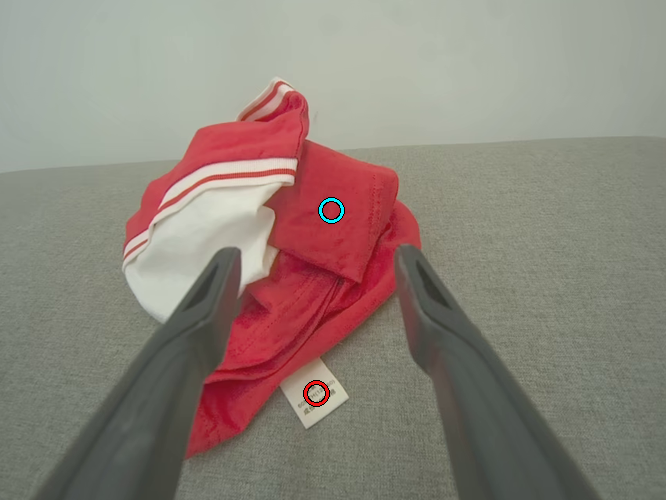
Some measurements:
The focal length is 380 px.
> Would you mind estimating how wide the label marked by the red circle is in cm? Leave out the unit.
2.6
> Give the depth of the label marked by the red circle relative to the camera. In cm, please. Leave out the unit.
19.3
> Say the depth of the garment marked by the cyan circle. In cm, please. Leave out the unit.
21.9
